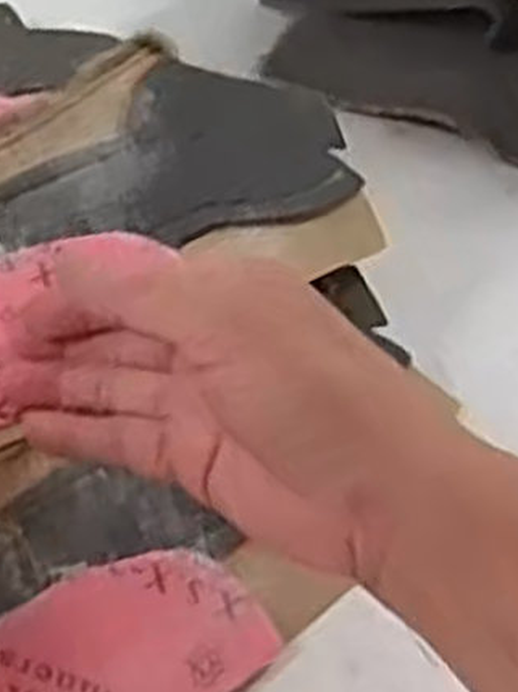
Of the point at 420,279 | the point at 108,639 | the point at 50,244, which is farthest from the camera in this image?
the point at 420,279

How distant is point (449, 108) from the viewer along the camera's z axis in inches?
26.61

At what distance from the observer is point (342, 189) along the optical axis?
519 millimetres

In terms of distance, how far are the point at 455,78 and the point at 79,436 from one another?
1.193ft

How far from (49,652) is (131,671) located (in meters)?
0.030

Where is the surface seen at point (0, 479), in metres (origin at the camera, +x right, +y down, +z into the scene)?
(-0.086, 0.044, 0.413)

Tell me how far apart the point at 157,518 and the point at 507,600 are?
0.155 m

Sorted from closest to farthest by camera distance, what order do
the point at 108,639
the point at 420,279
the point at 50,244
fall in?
the point at 108,639
the point at 50,244
the point at 420,279

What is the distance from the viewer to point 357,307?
536 millimetres

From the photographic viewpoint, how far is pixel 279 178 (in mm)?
506

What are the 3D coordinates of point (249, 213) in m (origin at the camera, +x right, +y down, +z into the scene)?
(-0.004, -0.053, 0.496)

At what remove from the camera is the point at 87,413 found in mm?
414

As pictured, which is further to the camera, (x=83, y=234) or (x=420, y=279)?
(x=420, y=279)

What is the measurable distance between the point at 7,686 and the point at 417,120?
1.304 ft

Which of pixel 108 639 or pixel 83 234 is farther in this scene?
pixel 83 234

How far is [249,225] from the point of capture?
0.494 meters

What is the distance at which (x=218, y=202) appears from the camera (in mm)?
493

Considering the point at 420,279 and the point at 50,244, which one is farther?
the point at 420,279

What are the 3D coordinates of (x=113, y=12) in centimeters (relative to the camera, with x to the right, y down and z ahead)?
(-9.4, -21.7, 78.7)

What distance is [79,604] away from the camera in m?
0.413

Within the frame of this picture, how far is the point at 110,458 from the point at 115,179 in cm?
12.4

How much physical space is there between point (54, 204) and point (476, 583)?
22.7 centimetres

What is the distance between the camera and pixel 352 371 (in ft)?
1.097
